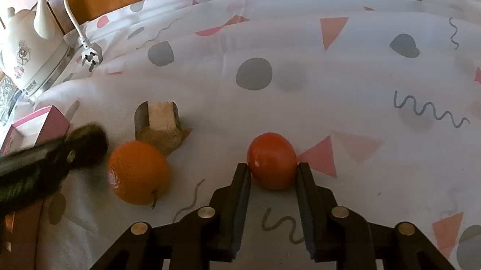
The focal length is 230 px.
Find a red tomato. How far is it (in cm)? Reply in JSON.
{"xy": [272, 158], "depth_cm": 11.0}
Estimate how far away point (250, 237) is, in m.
0.104
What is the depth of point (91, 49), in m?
0.232
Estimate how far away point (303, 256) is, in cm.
9.4
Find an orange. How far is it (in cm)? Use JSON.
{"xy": [138, 170], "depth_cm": 10.2}
